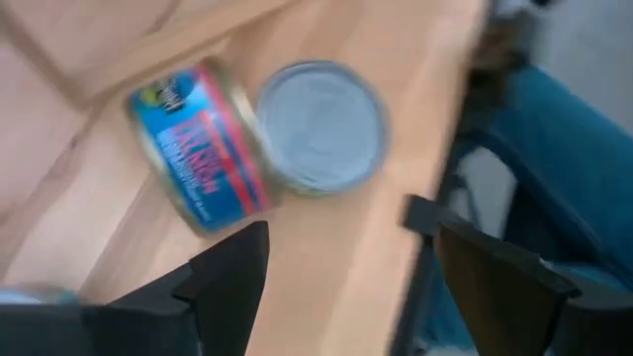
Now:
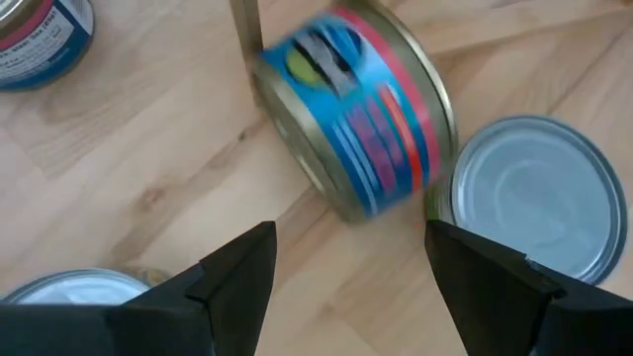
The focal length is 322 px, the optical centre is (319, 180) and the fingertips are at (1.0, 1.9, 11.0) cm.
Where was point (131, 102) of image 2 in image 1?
out of view
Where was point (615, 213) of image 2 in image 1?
[372, 112]
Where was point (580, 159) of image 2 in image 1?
[342, 82]
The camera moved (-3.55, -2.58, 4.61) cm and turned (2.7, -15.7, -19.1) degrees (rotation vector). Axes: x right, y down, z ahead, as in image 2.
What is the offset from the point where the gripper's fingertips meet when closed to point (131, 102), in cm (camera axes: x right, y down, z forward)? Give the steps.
Same point in image 1: out of view, so can't triangulate
Depth ~ 17.4 cm
Right of the camera ~ -10.3 cm
Down from the camera ~ -4.3 cm
Offset = (right, down, depth) - fingertips = (-10.3, -4.3, 17.4) - (1.0, 1.9, 11.0) = (-11.3, -6.2, 6.4) cm
Between the fingers? no
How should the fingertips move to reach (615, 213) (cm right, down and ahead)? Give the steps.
Same point in image 1: (372, 112)
Lens distortion: small
Without the rotation = (372, 112) rotated by (-2.7, 15.7, 19.1) degrees = (486, 160)
Parallax in x = 486 - 615 = -129 px
Pixels from centre = 486 - 319 = 167 px
Depth = (focal length * move right - pixels from centre * move ahead) / parallax = (322 * (-3.55) - 167 * 4.61) / (-129) = (-1143.1 - 769.87) / (-129) = -1912.97 / (-129) = 14.8 cm
Right of the camera ~ 13.8 cm
Down from the camera ~ 1.5 cm
Offset = (right, down, depth) - fingertips = (13.8, 1.5, 14.8) - (1.0, 1.9, 11.0) = (12.8, -0.4, 3.8) cm
Between the fingers? no
